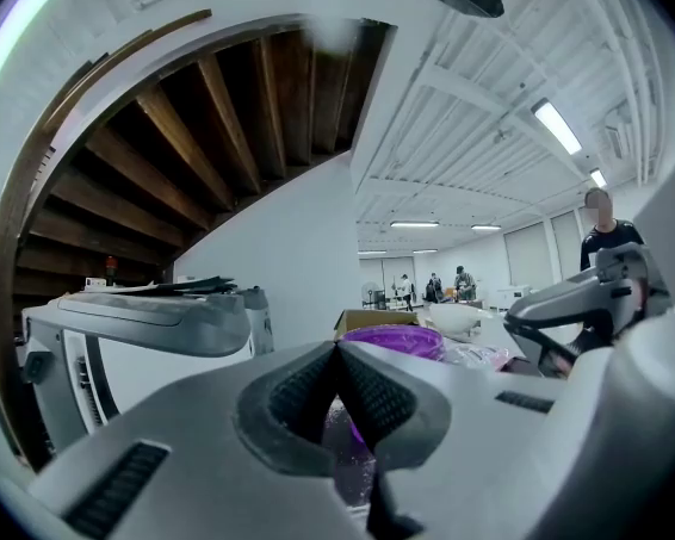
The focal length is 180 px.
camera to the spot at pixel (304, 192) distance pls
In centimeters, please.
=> About 157.2 centimeters.
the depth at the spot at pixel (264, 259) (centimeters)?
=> About 148.5 centimeters.
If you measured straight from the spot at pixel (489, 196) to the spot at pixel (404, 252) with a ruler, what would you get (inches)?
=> About 103.5 inches.
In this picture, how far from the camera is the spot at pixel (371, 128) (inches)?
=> About 49.1 inches.
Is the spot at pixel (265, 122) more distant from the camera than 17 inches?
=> Yes.
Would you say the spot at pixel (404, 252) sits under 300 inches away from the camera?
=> Yes.
